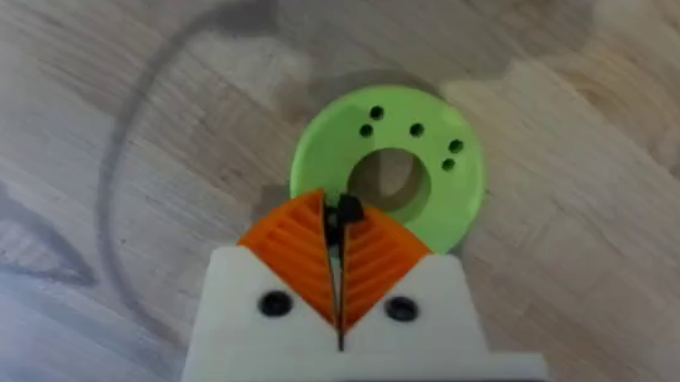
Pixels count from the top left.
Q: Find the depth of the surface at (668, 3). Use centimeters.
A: The range from the camera to the surface at (668, 3) is 20.2 centimeters.
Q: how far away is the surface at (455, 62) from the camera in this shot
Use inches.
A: The camera is separated from the surface at (455, 62) by 8.1 inches.
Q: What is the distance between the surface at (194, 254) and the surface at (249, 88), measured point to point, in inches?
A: distance from the surface at (194, 254) to the surface at (249, 88) is roughly 3.5 inches
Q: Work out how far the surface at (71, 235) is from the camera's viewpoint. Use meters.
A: Relative to the camera, the surface at (71, 235) sits at a depth of 0.220 meters.
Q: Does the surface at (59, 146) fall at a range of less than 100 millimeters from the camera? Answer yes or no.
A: no
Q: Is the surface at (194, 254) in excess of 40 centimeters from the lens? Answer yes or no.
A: no
